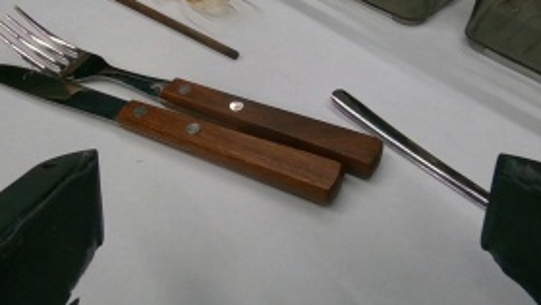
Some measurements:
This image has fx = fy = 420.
[request] I need to know: is the spot at pixel (398,180) nearer the camera than the spot at pixel (501,207) is?
[reply] No.
[request] I need to know: is the spot at pixel (304,240) nearer the camera than the spot at pixel (16,6) is?
[reply] Yes.
[request] I need to know: is the spot at pixel (298,186) nearer the camera than the spot at pixel (113,14) is?
[reply] Yes.
[request] Along the viewing direction, how far away is the spot at pixel (174,182)? Use a full sentence.
[reply] In this image, the depth of the spot at pixel (174,182) is roughly 16.5 centimeters.
